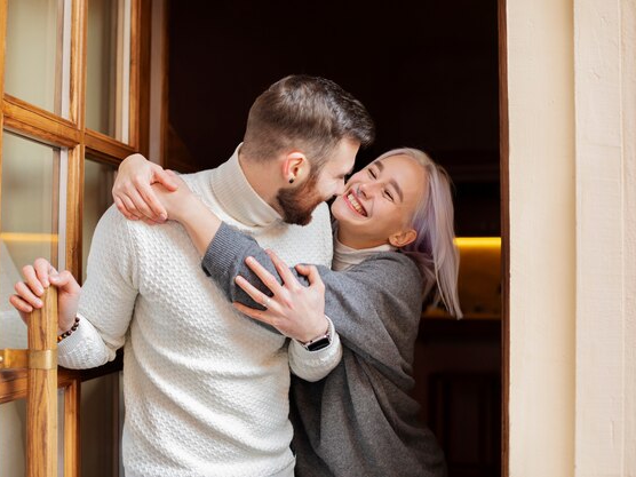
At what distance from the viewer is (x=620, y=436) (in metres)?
1.07

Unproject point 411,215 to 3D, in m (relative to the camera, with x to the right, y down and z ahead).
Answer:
(0.22, -0.05, 1.75)

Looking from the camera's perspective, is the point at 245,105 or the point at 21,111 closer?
the point at 21,111

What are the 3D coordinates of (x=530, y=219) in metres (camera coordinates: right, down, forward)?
(0.33, -0.03, 1.12)

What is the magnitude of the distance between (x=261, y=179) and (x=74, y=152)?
1.10 ft

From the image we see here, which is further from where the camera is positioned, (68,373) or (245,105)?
(245,105)

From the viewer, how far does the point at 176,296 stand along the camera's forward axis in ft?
4.31

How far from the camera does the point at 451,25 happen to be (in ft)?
11.2

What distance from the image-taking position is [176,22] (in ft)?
8.33

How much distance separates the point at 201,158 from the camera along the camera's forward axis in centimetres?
259

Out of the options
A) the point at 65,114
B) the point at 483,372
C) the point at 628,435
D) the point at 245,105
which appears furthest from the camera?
the point at 483,372

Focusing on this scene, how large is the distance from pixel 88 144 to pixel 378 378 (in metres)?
0.77

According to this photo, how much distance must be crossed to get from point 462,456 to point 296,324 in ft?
8.72

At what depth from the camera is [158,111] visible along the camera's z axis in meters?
1.71

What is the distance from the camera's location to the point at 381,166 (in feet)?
5.75

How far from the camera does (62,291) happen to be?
1.15m

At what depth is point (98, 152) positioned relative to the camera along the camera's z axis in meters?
1.39

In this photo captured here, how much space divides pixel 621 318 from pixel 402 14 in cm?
256

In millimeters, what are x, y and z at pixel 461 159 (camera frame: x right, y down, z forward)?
(699, -385, 3546)

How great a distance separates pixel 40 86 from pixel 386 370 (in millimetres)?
893

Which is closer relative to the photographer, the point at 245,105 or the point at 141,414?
the point at 141,414

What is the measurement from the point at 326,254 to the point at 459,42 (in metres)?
2.19

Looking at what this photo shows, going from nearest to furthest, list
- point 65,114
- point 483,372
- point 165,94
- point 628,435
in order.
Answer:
point 628,435 < point 65,114 < point 165,94 < point 483,372
